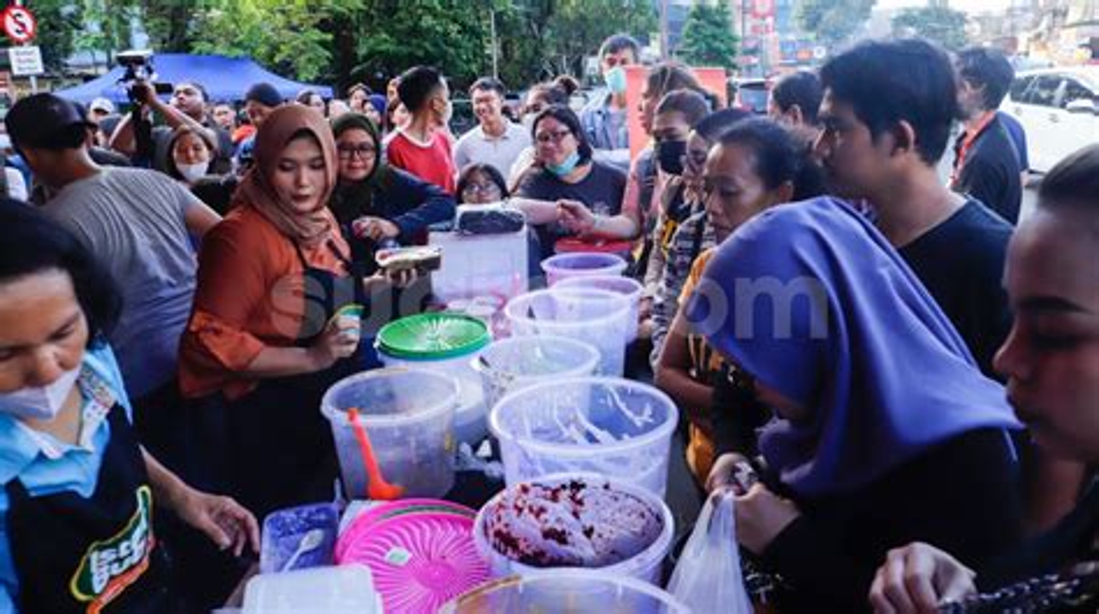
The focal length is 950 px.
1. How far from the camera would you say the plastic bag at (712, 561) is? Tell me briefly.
Around 1.37 m.
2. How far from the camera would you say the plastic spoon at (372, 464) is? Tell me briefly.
Around 1.69 m.
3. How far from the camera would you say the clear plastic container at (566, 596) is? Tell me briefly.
Around 1.31 m.
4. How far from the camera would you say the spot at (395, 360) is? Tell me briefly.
Around 1.96 m.
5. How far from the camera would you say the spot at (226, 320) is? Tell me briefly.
Around 2.00 m.
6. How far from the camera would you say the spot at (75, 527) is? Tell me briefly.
Around 1.41 m.
